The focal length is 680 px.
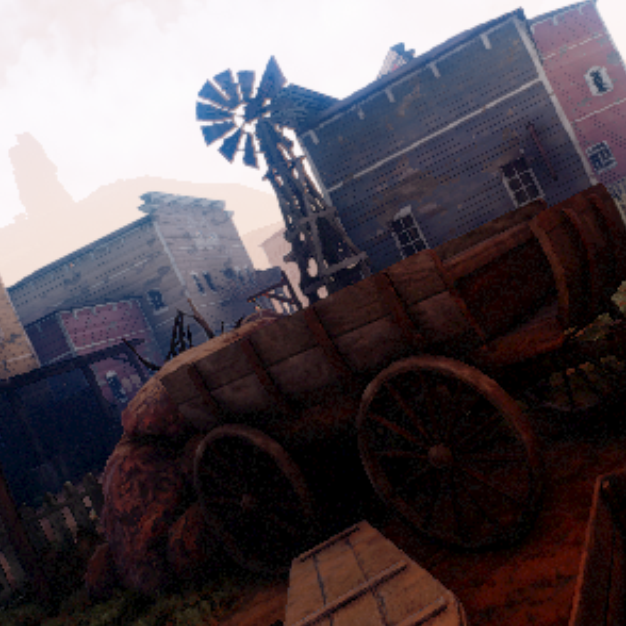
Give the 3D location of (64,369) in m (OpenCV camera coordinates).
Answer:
(-8.15, 1.71, 24.75)

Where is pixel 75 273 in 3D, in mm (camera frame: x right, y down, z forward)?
(-14576, -2827, 45475)

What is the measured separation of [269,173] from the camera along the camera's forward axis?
57.1 feet

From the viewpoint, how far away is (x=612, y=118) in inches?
1422

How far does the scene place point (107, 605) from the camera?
6.30 meters

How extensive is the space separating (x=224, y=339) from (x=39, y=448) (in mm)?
17868

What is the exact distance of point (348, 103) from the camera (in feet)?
71.6

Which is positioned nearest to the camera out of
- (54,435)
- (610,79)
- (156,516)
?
(156,516)

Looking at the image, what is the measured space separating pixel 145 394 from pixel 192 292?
38316mm

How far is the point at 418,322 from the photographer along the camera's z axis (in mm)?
3766

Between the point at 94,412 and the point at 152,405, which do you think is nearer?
the point at 152,405

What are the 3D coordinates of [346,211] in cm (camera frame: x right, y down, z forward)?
(121, -347, 2248)

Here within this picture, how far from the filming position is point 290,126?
18535mm

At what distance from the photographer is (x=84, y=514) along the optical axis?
8.51m

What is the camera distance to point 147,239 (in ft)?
145

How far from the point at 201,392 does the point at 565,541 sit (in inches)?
109

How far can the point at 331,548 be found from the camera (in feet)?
12.6

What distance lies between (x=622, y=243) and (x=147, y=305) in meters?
42.2

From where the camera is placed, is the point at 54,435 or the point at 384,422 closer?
the point at 384,422

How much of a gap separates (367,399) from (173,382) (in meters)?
1.93

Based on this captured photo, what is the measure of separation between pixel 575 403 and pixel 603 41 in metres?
38.0

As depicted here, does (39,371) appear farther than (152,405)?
Yes

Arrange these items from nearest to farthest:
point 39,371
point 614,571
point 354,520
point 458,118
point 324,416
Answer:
point 614,571 → point 324,416 → point 354,520 → point 458,118 → point 39,371
